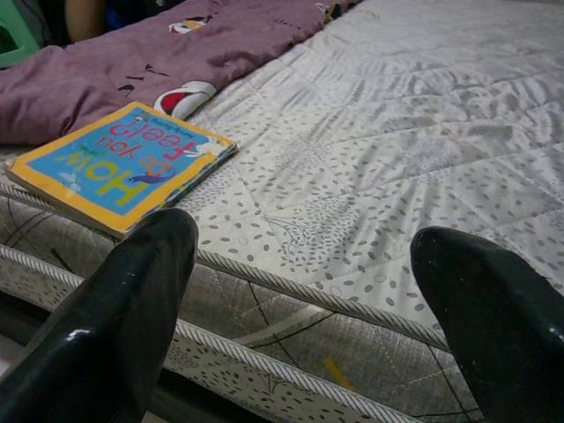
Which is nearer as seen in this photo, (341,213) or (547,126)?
(341,213)

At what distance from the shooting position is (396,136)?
1.549 feet

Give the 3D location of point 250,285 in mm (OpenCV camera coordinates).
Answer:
(-27, 61, 296)

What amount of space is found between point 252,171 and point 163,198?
10.5cm

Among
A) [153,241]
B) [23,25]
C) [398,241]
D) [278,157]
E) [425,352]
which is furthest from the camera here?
[23,25]

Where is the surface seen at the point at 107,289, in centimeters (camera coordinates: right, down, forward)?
(-3.0, 1.3, 6.2)

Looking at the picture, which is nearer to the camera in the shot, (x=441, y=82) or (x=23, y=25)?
(x=441, y=82)

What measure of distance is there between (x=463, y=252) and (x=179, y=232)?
0.219 ft

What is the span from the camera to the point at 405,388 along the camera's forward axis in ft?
0.85

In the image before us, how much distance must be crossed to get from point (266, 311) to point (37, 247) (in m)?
0.26

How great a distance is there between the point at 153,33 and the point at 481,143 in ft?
2.26

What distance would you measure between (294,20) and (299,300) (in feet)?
2.45

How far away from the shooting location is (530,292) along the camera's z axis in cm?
6.3

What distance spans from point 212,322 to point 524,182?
362 mm

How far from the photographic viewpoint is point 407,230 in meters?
0.34

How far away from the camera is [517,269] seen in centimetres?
6.9

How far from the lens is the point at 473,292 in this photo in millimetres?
74

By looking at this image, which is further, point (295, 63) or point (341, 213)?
point (295, 63)

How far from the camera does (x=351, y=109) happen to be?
1.745ft

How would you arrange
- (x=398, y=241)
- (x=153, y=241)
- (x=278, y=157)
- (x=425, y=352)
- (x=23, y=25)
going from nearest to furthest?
(x=153, y=241), (x=425, y=352), (x=398, y=241), (x=278, y=157), (x=23, y=25)

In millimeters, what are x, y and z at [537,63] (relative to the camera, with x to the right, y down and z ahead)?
(488, -283, 685)

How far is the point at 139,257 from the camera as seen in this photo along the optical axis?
0.07 m

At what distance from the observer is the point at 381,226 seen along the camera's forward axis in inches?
13.47
